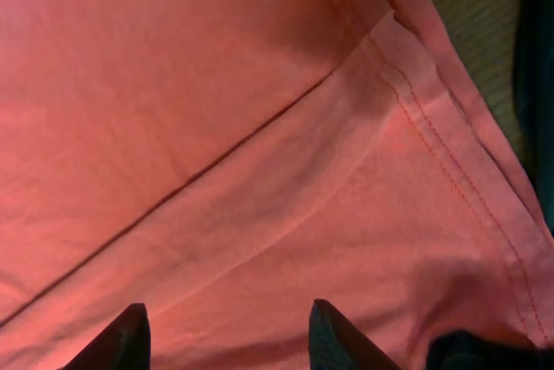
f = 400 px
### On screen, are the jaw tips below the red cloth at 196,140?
yes

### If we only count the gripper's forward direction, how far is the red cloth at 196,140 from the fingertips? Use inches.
5.4 in

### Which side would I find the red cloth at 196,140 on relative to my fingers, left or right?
left

